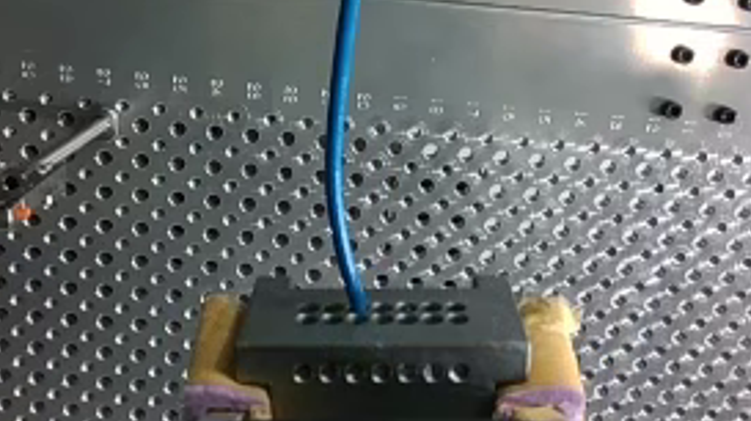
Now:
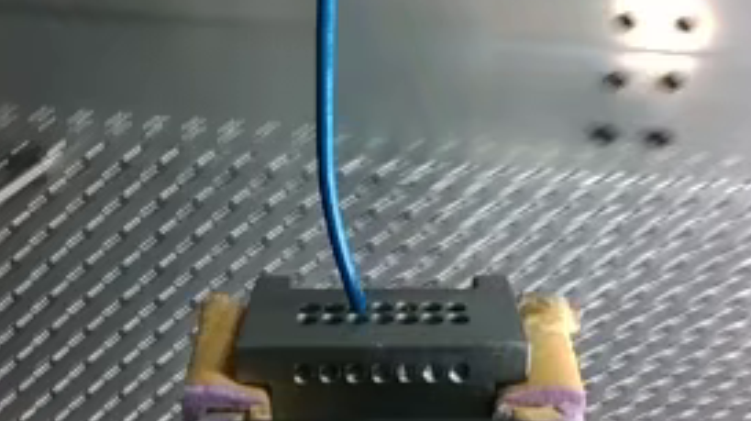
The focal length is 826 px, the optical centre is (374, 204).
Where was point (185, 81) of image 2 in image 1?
[248, 43]
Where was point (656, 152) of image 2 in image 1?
[719, 130]
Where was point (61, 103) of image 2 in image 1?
[117, 64]
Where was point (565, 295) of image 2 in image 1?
[619, 273]
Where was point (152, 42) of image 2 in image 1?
[217, 3]
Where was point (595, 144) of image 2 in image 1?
[656, 119]
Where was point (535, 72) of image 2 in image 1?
[598, 44]
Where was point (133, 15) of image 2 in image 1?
out of view
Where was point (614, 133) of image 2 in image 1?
[677, 108]
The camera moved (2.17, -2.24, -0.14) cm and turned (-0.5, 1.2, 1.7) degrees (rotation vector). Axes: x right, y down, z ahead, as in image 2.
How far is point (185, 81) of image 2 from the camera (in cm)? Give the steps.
In image 1: (248, 43)
Lens distortion: small
Corrected for the turn = (248, 43) rotated by (0.5, -1.2, -1.7) degrees = (225, 39)
Parallax in y = 39 - 81 = -42 px
Pixels from centre = 39 - 204 = -165 px
Depth = (focal length * move down - pixels from centre * move ahead) / parallax = (826 * (-2.24) - (-165) * (-0.14)) / (-42) = (-1850.24 - 23.1) / (-42) = -1873.34 / (-42) = 44.6 cm
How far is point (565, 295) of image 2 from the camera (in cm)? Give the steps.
In image 1: (619, 273)
Lens distortion: small
Corrected for the turn = (619, 273) rotated by (0.5, -1.2, -1.7) degrees = (602, 258)
Parallax in x = 602 - 565 = 37 px
Pixels from centre = 602 - 374 = 228 px
Depth = (focal length * move right - pixels from centre * move ahead) / parallax = (826 * 2.17 - 228 * (-0.14)) / 37 = (1792.42 - (-31.92)) / 37 = 1824.34 / 37 = 49.3 cm
